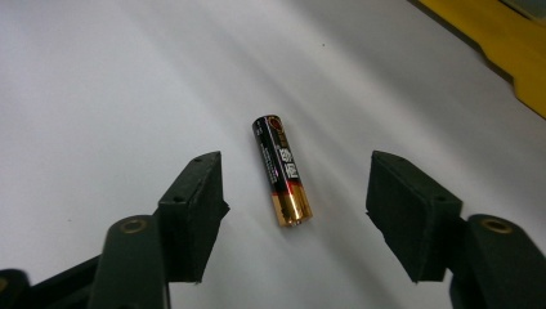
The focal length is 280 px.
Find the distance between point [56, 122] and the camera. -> 14.1 cm
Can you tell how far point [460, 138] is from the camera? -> 13.5 cm
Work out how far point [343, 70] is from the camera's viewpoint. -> 15.1 cm
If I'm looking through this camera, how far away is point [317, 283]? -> 11.2 cm
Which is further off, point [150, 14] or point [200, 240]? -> point [150, 14]
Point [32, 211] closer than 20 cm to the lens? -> yes
